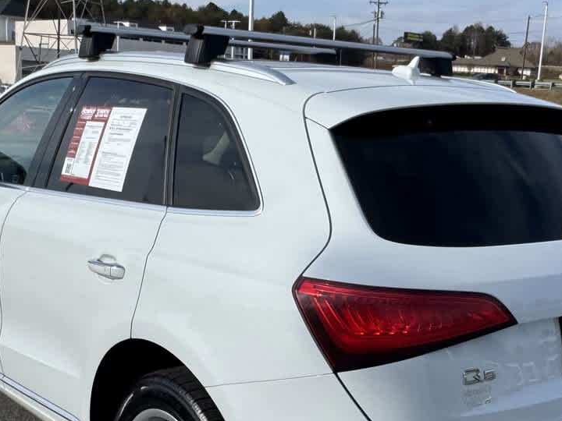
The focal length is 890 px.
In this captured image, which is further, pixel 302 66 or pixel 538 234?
pixel 302 66

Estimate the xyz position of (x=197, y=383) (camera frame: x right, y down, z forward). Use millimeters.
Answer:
(-252, 527, 2695)

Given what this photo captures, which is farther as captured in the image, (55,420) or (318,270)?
(55,420)

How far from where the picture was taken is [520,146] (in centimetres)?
294

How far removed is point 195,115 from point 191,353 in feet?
2.87

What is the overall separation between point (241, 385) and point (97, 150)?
4.40ft

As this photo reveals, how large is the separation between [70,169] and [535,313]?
6.35 feet

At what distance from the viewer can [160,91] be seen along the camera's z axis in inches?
130

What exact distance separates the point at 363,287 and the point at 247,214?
0.52m

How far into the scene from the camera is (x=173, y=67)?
3335mm

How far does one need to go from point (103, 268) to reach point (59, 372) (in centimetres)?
53

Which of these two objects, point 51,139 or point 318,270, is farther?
point 51,139

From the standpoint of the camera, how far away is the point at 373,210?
2501 millimetres

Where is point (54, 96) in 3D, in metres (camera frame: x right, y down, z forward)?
(-0.96, -0.48, 3.92)

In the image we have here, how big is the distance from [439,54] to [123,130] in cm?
151

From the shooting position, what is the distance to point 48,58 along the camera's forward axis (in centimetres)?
6121

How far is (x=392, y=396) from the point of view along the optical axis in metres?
2.32

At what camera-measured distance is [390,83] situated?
3076 millimetres

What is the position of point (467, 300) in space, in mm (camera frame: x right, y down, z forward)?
(504, 242, 2372)

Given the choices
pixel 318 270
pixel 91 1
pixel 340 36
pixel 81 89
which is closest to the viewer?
pixel 318 270

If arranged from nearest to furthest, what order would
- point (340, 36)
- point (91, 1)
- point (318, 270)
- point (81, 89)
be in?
1. point (318, 270)
2. point (81, 89)
3. point (91, 1)
4. point (340, 36)

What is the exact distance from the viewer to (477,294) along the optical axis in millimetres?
2385

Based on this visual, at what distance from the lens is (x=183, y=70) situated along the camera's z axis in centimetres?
328
